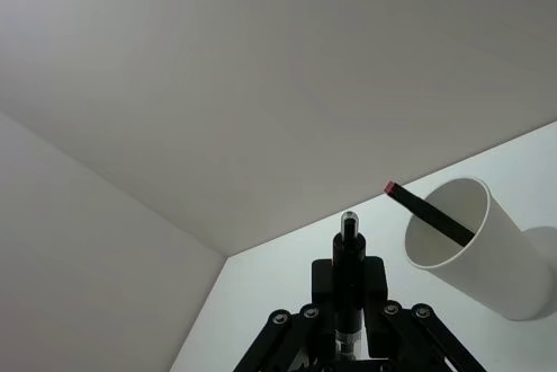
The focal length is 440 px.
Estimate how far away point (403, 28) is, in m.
0.475
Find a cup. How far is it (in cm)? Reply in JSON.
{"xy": [491, 257], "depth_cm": 35.7}
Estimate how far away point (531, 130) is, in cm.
53.6
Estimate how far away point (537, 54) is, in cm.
46.4
